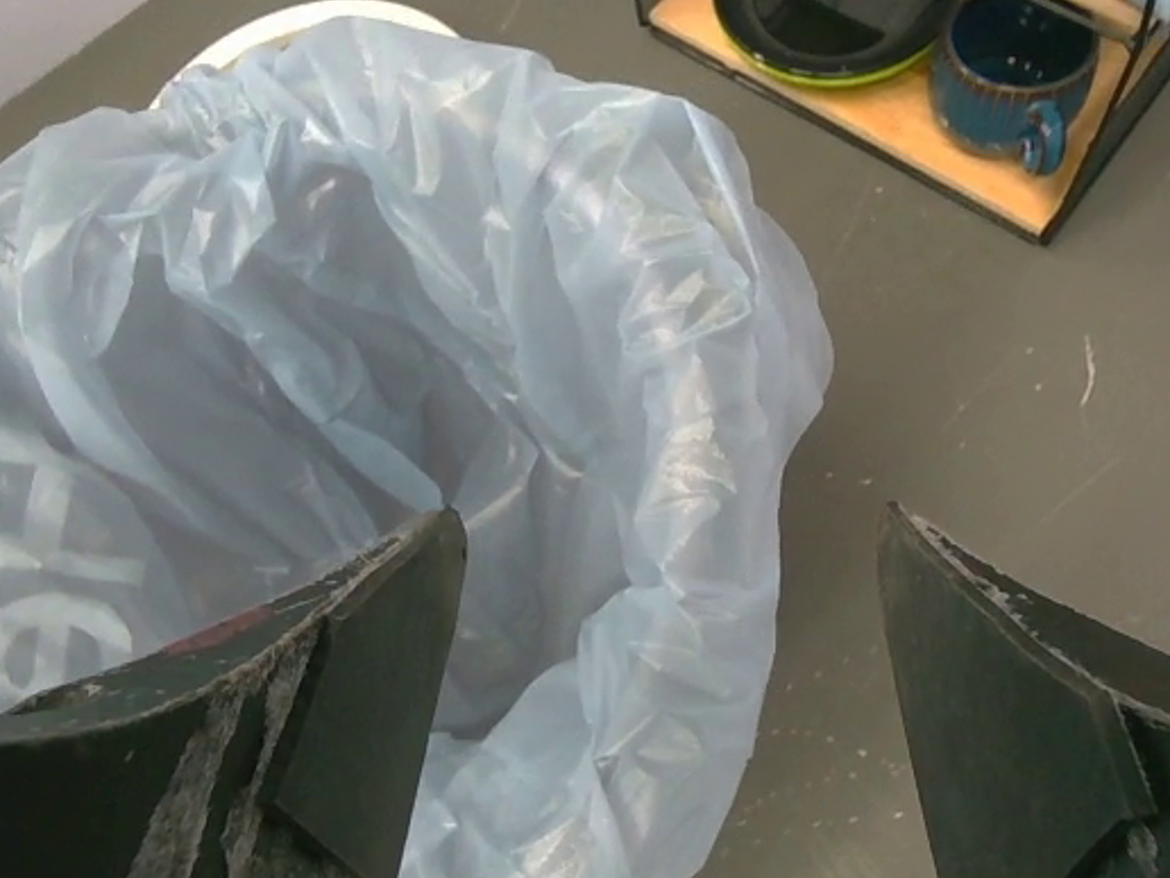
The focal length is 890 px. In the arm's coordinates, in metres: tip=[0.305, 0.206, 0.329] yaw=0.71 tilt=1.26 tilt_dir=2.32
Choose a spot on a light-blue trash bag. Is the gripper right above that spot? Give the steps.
Light-blue trash bag: pixel (391, 273)
Spot straight below the gripper: (691, 580)
Gap right in the image ~ -0.097 m
Gap up in the image ~ 0.103 m
Image right, in the arm's axes = (cos(yaw), sin(yaw)) = (cos(0.71), sin(0.71)) = (0.758, 0.652)
Image up, in the arm's axes = (-sin(yaw), cos(yaw)) = (-0.652, 0.758)
Move = gap right * image right + gap up * image up = -0.097 * (0.758, 0.652) + 0.103 * (-0.652, 0.758) = (-0.141, 0.015) m
New position = tip + move = (0.305, 0.206) + (-0.141, 0.015) = (0.164, 0.221) m
Length of the move = sqrt((-0.141)**2 + 0.015**2) = 0.142 m
Lined up (within 0.02 m)? 0.142 >= 0.02, so no
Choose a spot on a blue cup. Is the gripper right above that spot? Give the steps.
Blue cup: pixel (1016, 64)
Spot straight below the gripper: (691, 580)
Gap right in the image ~ 0.156 m
Gap up in the image ~ 0.310 m
Image right, in the arm's axes = (cos(yaw), sin(yaw)) = (cos(0.71), sin(0.71)) = (0.758, 0.652)
Image up, in the arm's axes = (-sin(yaw), cos(yaw)) = (-0.652, 0.758)
Move = gap right * image right + gap up * image up = 0.156 * (0.758, 0.652) + 0.310 * (-0.652, 0.758) = (-0.084, 0.337) m
New position = tip + move = (0.305, 0.206) + (-0.084, 0.337) = (0.221, 0.543) m
Length of the move = sqrt((-0.084)**2 + 0.337**2) = 0.347 m
Lined up (within 0.02 m)? 0.347 >= 0.02, so no
